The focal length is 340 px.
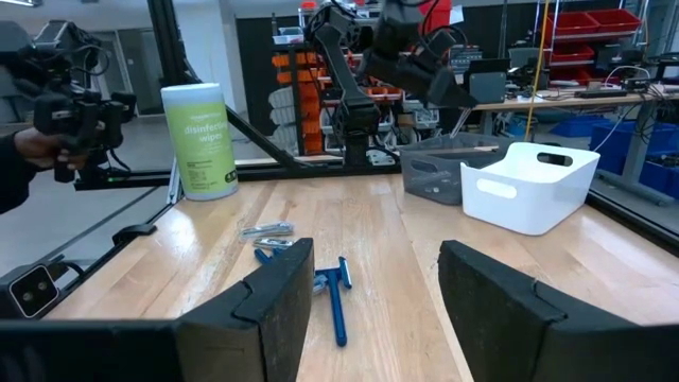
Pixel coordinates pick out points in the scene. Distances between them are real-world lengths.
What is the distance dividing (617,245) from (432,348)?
30.9 cm

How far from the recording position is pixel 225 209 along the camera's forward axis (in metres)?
0.626

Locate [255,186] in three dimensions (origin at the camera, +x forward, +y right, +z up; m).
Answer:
(0.740, -0.183, 0.013)

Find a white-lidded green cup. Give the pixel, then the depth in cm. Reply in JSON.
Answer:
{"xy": [199, 126], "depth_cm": 60.7}

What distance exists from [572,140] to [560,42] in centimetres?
111.1

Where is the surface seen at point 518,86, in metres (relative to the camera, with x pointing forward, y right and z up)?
(2.638, 1.373, 0.817)

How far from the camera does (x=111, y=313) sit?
0.369 m

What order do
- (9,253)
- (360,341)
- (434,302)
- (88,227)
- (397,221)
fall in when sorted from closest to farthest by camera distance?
(360,341), (434,302), (397,221), (9,253), (88,227)

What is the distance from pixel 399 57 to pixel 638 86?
2.609 meters

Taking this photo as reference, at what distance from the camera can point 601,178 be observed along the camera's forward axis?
9.474 ft

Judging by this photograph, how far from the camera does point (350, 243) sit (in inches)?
19.02

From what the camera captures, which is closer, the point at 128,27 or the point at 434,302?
the point at 434,302

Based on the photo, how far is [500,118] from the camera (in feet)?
10.856

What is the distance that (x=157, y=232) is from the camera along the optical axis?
547 millimetres

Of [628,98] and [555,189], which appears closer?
[555,189]

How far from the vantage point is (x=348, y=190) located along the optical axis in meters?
0.677

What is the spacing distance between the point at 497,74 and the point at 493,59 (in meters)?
0.097

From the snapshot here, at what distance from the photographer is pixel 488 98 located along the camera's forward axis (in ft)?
7.491
